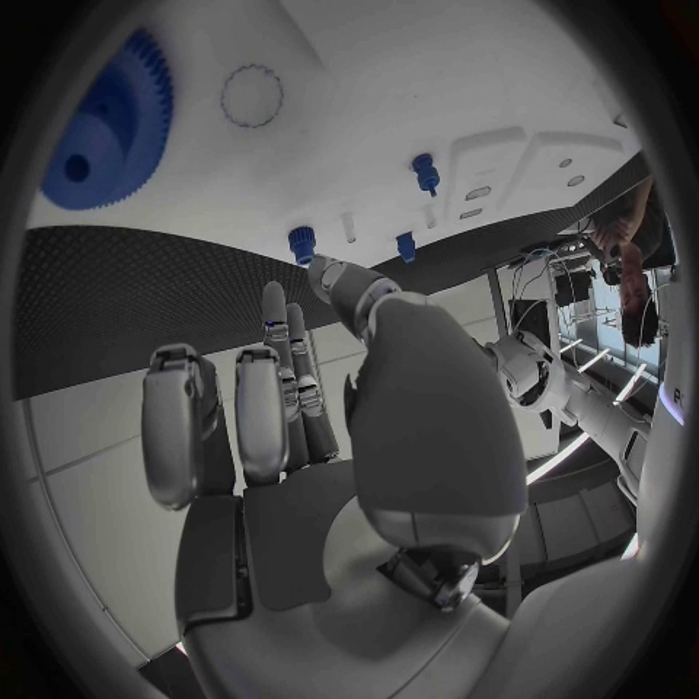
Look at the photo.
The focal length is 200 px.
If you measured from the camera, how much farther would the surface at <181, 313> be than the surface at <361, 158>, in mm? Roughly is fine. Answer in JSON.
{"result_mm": 134}
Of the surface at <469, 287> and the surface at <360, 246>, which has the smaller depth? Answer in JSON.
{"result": "surface at <360, 246>"}
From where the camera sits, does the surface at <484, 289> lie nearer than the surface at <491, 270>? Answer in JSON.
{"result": false}
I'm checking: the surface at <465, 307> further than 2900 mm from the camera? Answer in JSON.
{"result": false}
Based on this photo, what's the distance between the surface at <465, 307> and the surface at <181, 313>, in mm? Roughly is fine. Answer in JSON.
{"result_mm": 1464}
